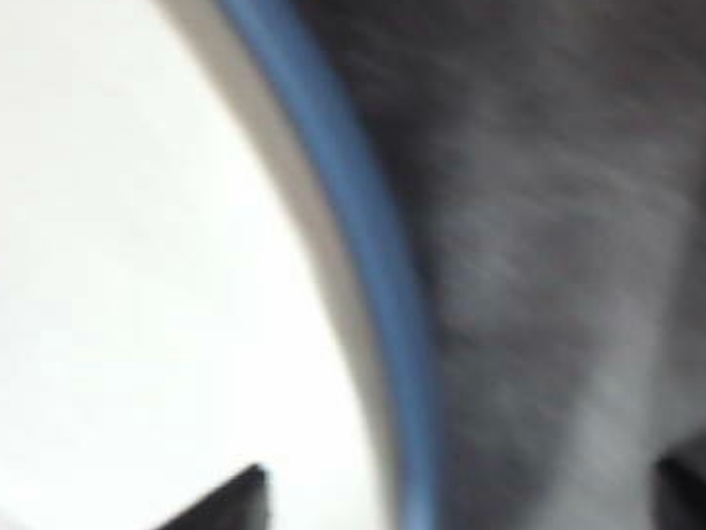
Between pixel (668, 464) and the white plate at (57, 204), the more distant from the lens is the white plate at (57, 204).
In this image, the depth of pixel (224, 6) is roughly 103 mm.
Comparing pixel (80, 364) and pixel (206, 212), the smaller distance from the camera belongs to pixel (206, 212).
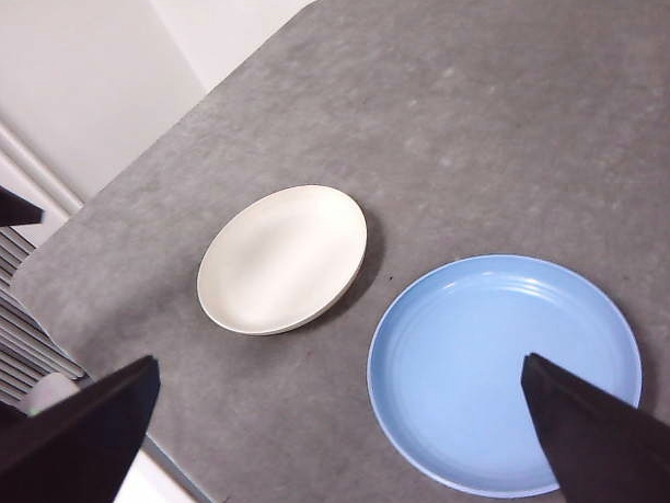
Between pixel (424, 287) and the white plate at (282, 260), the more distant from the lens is the white plate at (282, 260).
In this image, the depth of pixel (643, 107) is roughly 512 mm.
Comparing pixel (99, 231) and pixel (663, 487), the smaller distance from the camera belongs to pixel (663, 487).
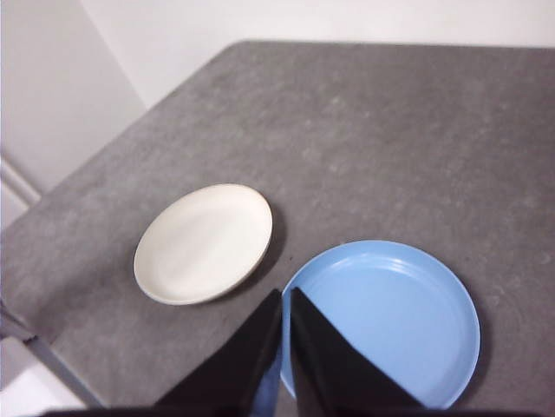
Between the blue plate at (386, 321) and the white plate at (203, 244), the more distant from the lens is the white plate.
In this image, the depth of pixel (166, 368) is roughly 445 mm.
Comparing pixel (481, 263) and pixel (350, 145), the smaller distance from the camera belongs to pixel (481, 263).
